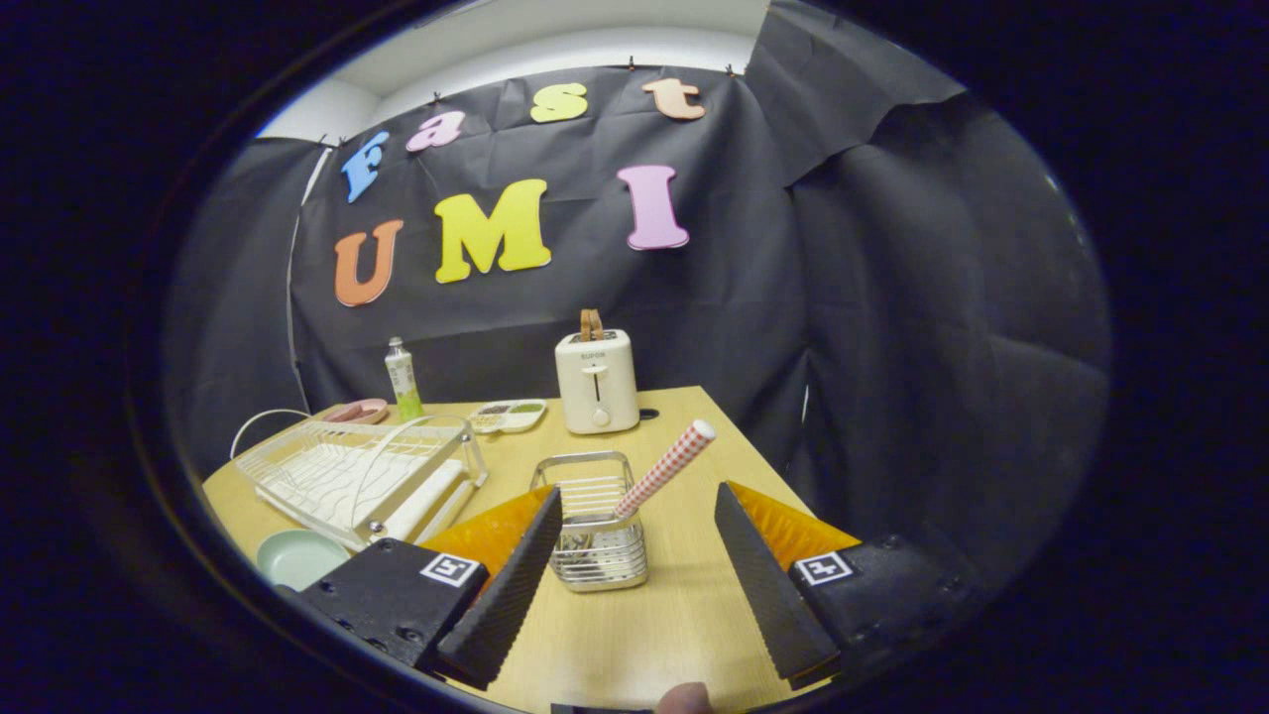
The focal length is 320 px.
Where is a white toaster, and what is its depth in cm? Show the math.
Location: (592, 363)
Opposite edges: (559, 386), (633, 377)
Span in pixels = √((633 − 559)² + (386 − 377)²) = 75 px
Physical span ≈ 11.2 cm
Distance from the camera = focal length × physical span ÷ span in pixels = 320 × 11.2 ÷ 75 = 47.8 cm
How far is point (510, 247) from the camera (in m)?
0.73
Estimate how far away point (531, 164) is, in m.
0.68
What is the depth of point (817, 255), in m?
0.68
